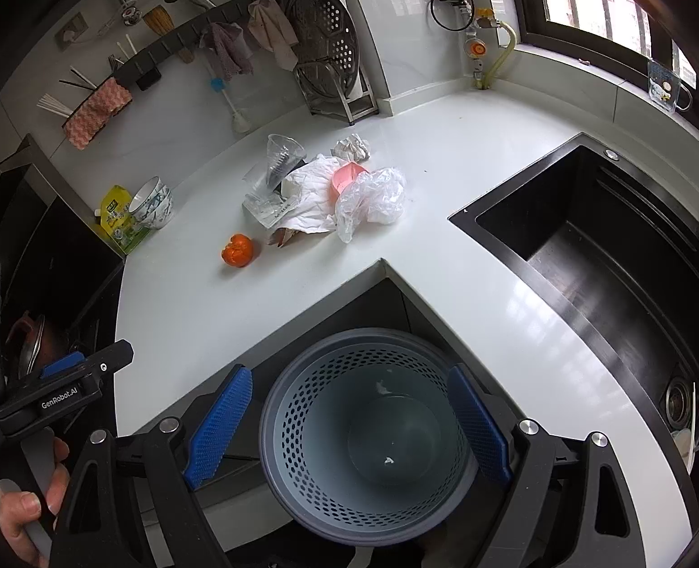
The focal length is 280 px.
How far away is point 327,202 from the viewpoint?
35.9cm

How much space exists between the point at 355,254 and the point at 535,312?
0.683ft

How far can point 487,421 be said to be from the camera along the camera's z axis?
72 millimetres

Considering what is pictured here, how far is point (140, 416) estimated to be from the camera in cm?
28.2

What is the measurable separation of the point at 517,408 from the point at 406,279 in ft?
0.550

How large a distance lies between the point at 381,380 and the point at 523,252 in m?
0.345

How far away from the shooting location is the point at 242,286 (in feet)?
1.160

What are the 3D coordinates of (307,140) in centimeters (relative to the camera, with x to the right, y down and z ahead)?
(-9.5, -32.9, 57.0)

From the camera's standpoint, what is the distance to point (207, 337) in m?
0.322

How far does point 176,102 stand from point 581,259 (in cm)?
99.4

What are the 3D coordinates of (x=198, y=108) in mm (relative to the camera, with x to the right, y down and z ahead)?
(-382, -453, 526)

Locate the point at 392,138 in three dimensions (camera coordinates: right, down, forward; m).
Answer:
(0.081, -0.275, 0.467)

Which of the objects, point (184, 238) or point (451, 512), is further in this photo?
point (184, 238)

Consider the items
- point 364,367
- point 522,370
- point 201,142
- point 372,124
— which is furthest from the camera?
point 201,142

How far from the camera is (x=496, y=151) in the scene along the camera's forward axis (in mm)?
371

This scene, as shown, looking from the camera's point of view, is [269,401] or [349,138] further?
[349,138]

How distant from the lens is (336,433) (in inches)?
18.29

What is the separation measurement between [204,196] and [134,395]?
47.4 centimetres

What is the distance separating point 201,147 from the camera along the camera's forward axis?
59.8cm

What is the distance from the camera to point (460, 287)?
0.854 ft

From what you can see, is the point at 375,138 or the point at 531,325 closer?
the point at 531,325

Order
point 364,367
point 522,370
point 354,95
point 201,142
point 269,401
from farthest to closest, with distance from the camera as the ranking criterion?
point 201,142 → point 354,95 → point 364,367 → point 269,401 → point 522,370

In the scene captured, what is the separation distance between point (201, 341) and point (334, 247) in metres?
0.212
